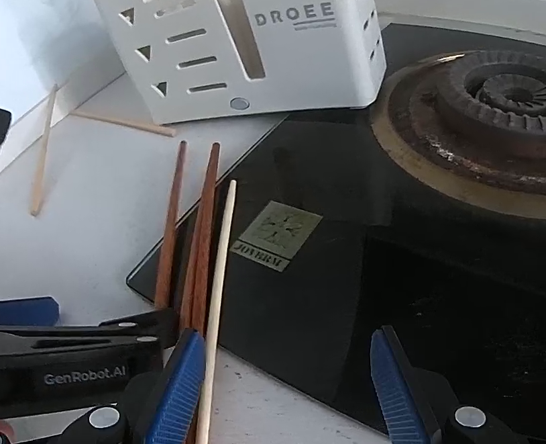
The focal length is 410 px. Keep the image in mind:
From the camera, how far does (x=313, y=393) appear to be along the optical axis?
16.1 centimetres

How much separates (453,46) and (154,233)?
1.009 feet

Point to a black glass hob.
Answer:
[531, 272]

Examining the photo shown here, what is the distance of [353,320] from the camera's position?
178 mm

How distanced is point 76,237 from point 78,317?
0.262 feet

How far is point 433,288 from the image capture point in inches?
6.92

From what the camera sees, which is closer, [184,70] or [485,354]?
[485,354]

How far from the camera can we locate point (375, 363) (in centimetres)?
11.0

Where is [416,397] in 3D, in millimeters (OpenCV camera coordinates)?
(31, 38, 81)

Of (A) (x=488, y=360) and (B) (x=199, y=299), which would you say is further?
(B) (x=199, y=299)

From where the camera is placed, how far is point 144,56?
31.3cm

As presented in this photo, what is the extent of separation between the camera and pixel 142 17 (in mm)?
284

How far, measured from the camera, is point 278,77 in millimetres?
285

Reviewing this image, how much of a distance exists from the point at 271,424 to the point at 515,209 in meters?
0.16

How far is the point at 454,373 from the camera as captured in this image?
0.15 meters

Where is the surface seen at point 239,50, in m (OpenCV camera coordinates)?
(-0.025, -0.125, 0.284)

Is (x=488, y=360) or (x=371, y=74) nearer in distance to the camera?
(x=488, y=360)

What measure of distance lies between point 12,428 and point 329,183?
243mm
